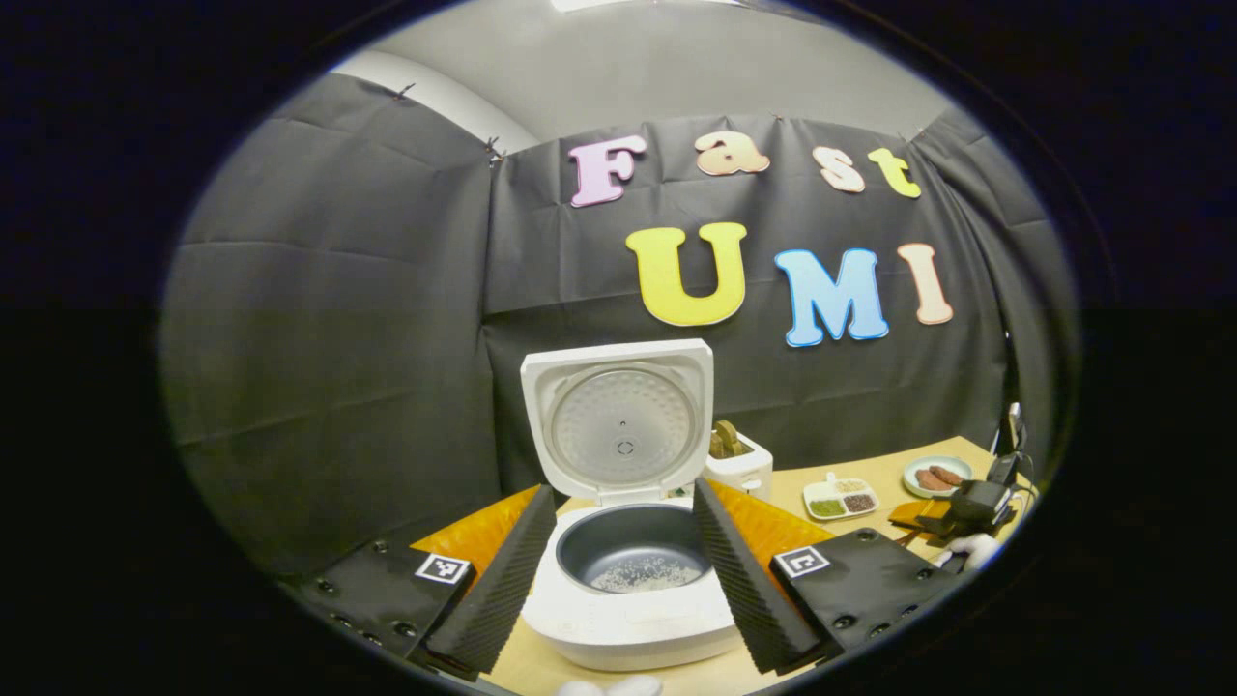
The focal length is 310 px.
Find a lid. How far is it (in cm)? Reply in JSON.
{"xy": [620, 394], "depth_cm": 41.8}
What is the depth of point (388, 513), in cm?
51.4
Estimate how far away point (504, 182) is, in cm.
105.6
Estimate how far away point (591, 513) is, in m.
0.413
